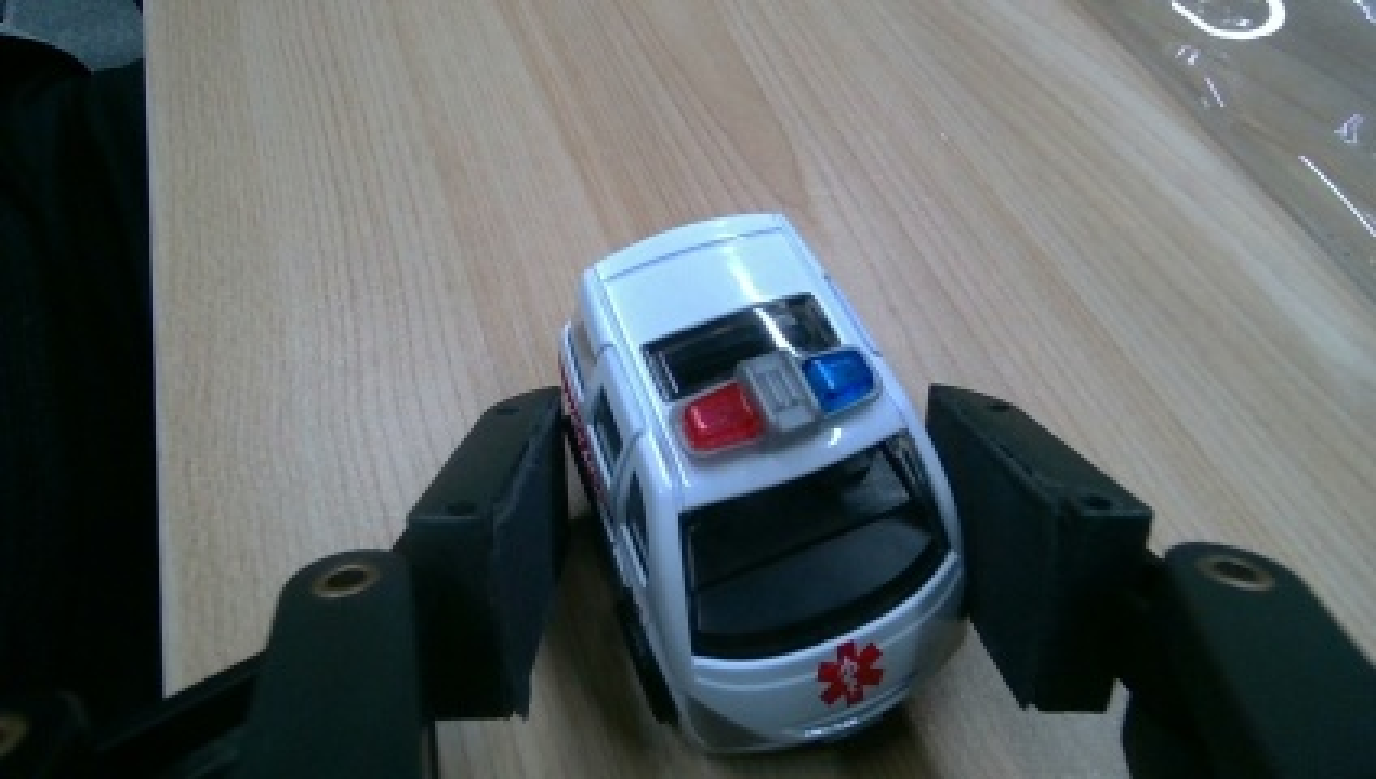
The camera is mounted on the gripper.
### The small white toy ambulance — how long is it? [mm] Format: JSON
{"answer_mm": 67}

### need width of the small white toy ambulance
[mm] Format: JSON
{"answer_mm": 37}

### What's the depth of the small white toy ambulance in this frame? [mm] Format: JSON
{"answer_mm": 82}

